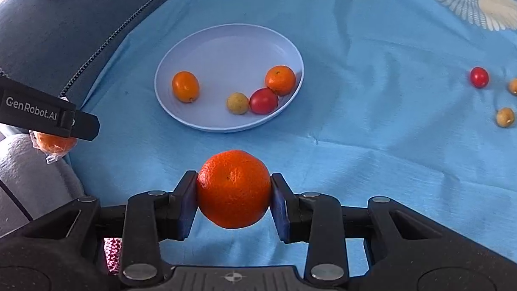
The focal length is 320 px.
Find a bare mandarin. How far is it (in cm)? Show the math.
Location: (234, 188)
Opposite edges: (231, 150), (236, 228)
Apparent span = sqrt((236 - 231)**2 + (228 - 150)**2) = 78 px
Real span ~ 3.1 cm
Distance = focal length * real span / apparent span = 320 * 3.1 / 78 = 12.7 cm
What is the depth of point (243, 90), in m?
0.414
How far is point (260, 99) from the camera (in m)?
0.377
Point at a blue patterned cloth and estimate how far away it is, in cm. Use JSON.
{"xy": [387, 160], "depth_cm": 31.8}
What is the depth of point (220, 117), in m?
0.391
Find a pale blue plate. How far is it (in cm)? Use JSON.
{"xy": [221, 41], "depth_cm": 47.5}
